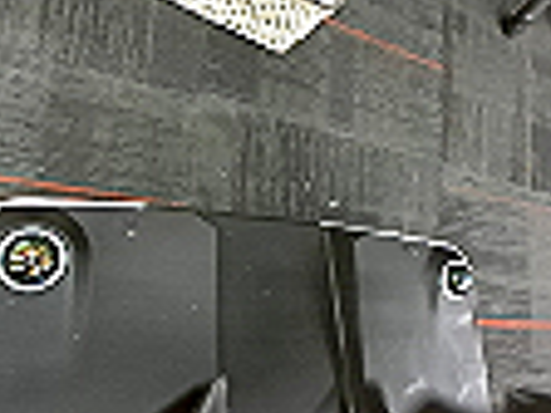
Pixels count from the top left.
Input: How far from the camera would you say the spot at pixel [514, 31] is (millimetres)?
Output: 1255 millimetres.
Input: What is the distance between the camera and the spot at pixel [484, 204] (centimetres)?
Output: 113.4 centimetres.
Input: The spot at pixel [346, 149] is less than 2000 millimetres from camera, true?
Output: Yes.
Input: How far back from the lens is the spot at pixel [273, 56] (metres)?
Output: 0.864 metres.
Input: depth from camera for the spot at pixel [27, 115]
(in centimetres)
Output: 63.5 centimetres.
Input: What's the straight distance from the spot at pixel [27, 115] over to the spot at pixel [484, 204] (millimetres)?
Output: 1034 millimetres.
